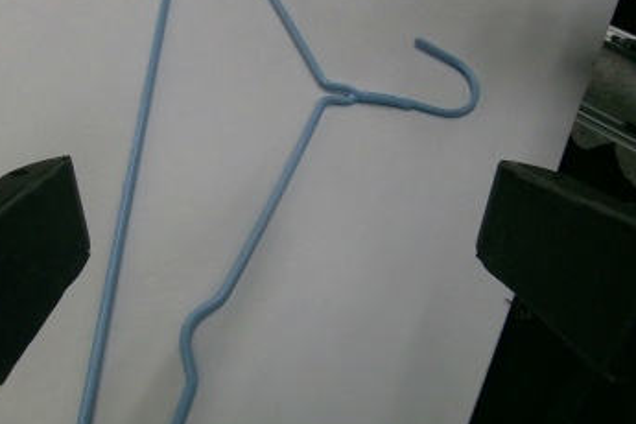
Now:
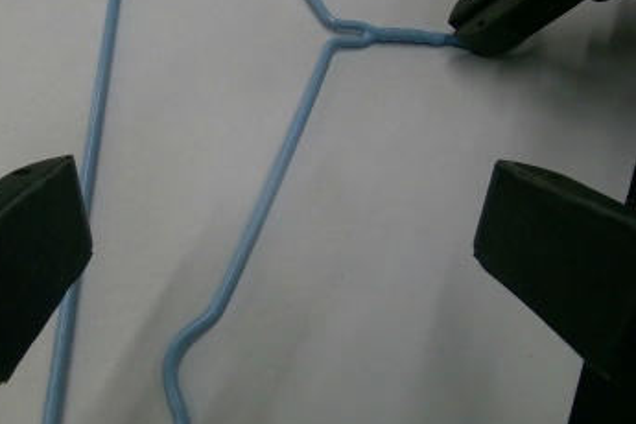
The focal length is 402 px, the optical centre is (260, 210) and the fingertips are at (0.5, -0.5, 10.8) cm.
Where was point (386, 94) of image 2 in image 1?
[364, 143]
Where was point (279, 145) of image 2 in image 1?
[279, 174]
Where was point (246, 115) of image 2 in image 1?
[254, 149]
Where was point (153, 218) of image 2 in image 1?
[180, 223]
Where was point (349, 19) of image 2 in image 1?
[338, 82]
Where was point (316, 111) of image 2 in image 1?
[309, 151]
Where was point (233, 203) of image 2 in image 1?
[242, 215]
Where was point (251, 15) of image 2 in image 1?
[262, 72]
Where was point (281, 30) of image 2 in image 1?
[284, 86]
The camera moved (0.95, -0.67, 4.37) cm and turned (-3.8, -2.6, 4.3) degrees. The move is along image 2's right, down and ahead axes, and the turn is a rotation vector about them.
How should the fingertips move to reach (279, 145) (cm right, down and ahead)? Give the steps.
In image 1: (279, 174)
Lens distortion: small
Without the rotation = (279, 174) rotated by (3.8, 2.6, -4.3) degrees = (294, 145)
Shift in x = 294 − 279 = 15 px
Pixels from centre = 294 − 260 = 34 px
Depth = (focal length × move right − pixels from centre × move ahead) / shift = (402 × 0.95 − 34 × 4.37) / 15 = (381.9 − 148.58) / 15 = 233.32 / 15 = 15.6 cm
Right of the camera = (x − centre x) × depth / focal length = (279 − 260) × 15.6 / 402 = 0.7 cm
Down from the camera = (y − centre y) × depth / focal length = (145 − 210) × 15.6 / 402 = -2.5 cm
Offset = (right, down, depth) − fingertips = (0.7, -2.5, 15.6) − (0.5, -0.5, 10.8) = (0.2, -2.0, 4.8) cm
Would closing now pinch that exact spot? no
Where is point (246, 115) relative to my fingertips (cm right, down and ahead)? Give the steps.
In image 1: (254, 149)
Lens distortion: small
Without the rotation = (254, 149) rotated by (3.8, 2.6, -4.3) degrees = (267, 121)
Shift in x = 267 − 246 = 21 px
Pixels from centre = 267 − 260 = 7 px
Depth = (focal length × move right − pixels from centre × move ahead) / shift = (402 × 0.95 − 7 × 4.37) / 21 = (381.9 − 30.59) / 21 = 351.31 / 21 = 16.7 cm
Right of the camera = (x − centre x) × depth / focal length = (246 − 260) × 16.7 / 402 = -0.6 cm
Down from the camera = (y − centre y) × depth / focal length = (115 − 210) × 16.7 / 402 = -3.9 cm
Offset = (right, down, depth) − fingertips = (-0.6, -3.9, 16.7) − (0.5, -0.5, 10.8) = (-1.1, -3.4, 5.9) cm
Would closing now pinch that exact spot? no
